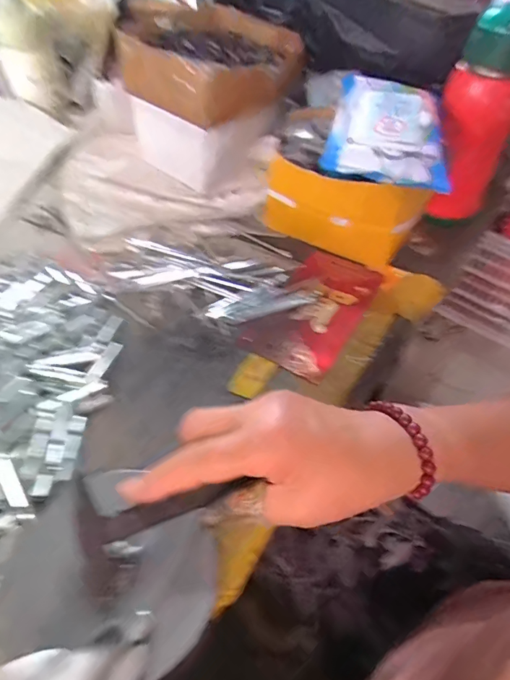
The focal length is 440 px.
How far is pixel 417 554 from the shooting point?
0.436 meters

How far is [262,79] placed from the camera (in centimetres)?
44.5

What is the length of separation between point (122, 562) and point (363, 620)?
27.3 centimetres

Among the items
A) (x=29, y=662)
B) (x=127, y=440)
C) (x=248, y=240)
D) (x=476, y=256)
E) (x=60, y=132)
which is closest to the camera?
(x=29, y=662)

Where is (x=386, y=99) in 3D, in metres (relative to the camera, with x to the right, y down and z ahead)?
(0.129, -0.236, 0.427)

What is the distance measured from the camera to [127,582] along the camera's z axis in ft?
0.883

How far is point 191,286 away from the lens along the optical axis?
17.30 inches

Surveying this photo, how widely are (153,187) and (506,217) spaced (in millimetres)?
1314

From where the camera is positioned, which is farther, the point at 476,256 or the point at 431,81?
the point at 476,256

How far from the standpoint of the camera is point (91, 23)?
585 mm

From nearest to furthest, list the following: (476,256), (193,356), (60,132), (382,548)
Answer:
(193,356) < (382,548) < (60,132) < (476,256)

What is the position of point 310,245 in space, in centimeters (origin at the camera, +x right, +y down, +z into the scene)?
(6.3, -10.9, 49.8)

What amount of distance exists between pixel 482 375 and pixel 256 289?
41.47 inches

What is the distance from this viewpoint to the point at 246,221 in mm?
517

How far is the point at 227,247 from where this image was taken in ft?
1.619

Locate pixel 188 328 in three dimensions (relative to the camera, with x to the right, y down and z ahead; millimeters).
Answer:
(-64, -11, 414)

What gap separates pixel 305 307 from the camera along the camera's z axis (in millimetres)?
436

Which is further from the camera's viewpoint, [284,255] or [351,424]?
[284,255]

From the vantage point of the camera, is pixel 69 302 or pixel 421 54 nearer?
pixel 69 302

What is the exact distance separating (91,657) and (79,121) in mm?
684

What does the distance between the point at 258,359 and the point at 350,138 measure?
221mm

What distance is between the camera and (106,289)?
17.12 inches

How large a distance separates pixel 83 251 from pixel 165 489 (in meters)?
0.322
